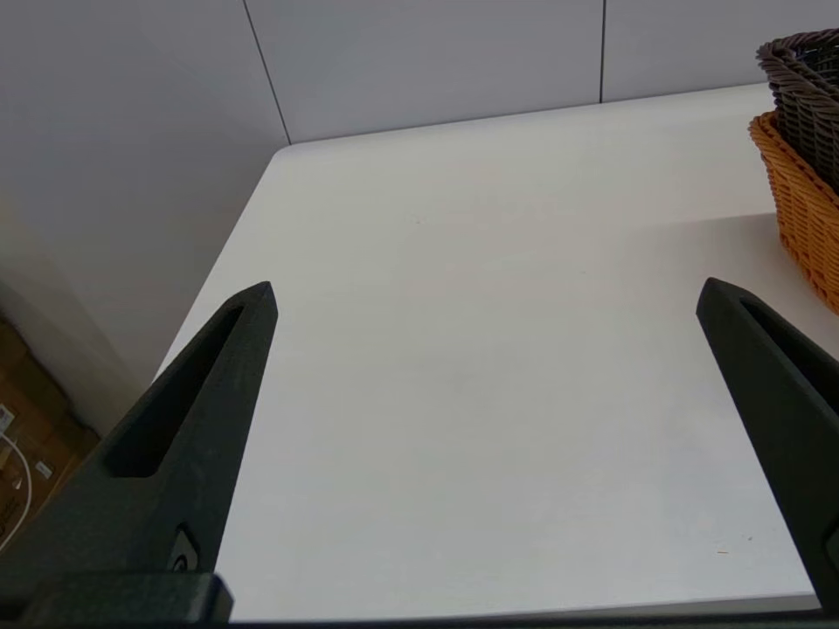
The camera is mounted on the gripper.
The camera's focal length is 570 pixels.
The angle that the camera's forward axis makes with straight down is 51°.
